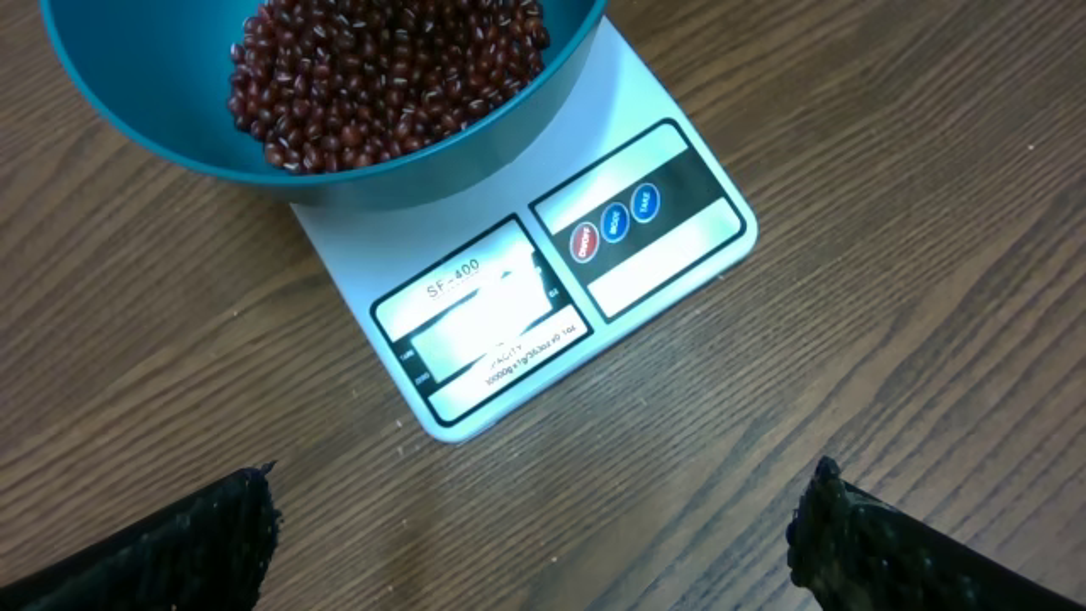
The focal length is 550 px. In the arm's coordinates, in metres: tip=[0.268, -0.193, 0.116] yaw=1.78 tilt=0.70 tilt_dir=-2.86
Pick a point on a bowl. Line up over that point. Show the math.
Bowl: pixel (141, 50)
Spot straight below the gripper: (562, 468)
Gap right in the image: about -0.132 m
Gap up in the image: about 0.130 m
Image right, in the arm's axes = (cos(yaw), sin(yaw)) = (cos(1.78), sin(1.78)) = (-0.208, 0.978)
Image up, in the arm's axes = (-sin(yaw), cos(yaw)) = (-0.978, -0.208)
Move = gap right * image right + gap up * image up = -0.132 * (-0.208, 0.978) + 0.130 * (-0.978, -0.208) = (-0.100, -0.156) m
Goal = tip + move = (0.268, -0.193) + (-0.100, -0.156) = (0.168, -0.349) m
Distance to move = sqrt((-0.100)^2 + (-0.156)^2) = 0.185 m
Already lined up (within 0.02 m)? 0.185 >= 0.02, so no
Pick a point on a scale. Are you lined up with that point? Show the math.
Scale: pixel (499, 280)
Spot straight below the gripper: (562, 468)
Gap right in the image: about -0.024 m
Gap up in the image: about 0.070 m
Image right, in the arm's axes = (cos(yaw), sin(yaw)) = (cos(1.78), sin(1.78)) = (-0.208, 0.978)
Image up, in the arm's axes = (-sin(yaw), cos(yaw)) = (-0.978, -0.208)
Move = gap right * image right + gap up * image up = -0.024 * (-0.208, 0.978) + 0.070 * (-0.978, -0.208) = (-0.063, -0.038) m
Goal = tip + move = (0.268, -0.193) + (-0.063, -0.038) = (0.205, -0.231) m
Distance to move = sqrt((-0.063)^2 + (-0.038)^2) = 0.074 m
Lined up (within 0.02 m)? 0.074 >= 0.02, so no
